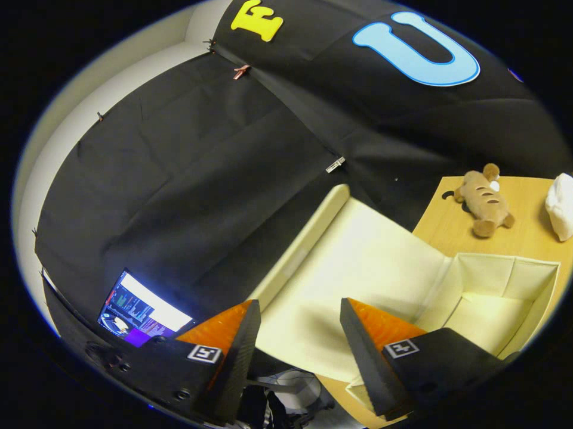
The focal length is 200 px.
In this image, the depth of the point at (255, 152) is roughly 31.6 in.
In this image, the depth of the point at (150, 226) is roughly 27.9 in.
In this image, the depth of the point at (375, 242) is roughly 7.7 in.
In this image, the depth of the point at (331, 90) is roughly 25.2 in.
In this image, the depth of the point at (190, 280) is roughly 29.2 in.
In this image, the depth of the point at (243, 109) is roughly 31.3 in.
